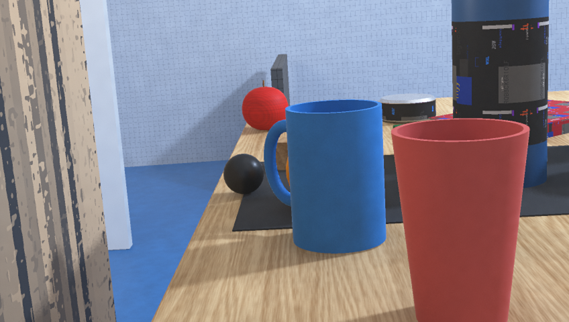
Camera distance of the point at [354, 184] (metres)?
0.531 m
If I'm looking through this camera, how far away is the mug @ [332, 174] (metres)?
0.528 m
Which has the larger depth value, the ball @ [243, 174] or the cup @ [461, 214]?
The ball
Determine the additional camera distance of the point at [430, 113] over the point at [394, 176]. Report lengths in metres.
0.326 m
